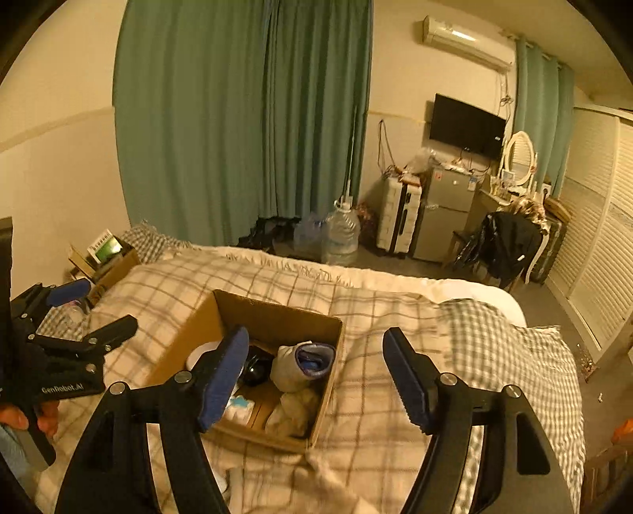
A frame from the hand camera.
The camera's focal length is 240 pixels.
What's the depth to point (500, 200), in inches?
approx. 59.2 inches
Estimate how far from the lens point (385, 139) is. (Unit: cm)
approx. 185.3 centimetres
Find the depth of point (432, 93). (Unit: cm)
approx. 151.9 centimetres
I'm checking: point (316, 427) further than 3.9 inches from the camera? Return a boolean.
true
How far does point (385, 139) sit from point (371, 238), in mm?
approx. 894 millimetres
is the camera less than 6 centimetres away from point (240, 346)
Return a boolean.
false
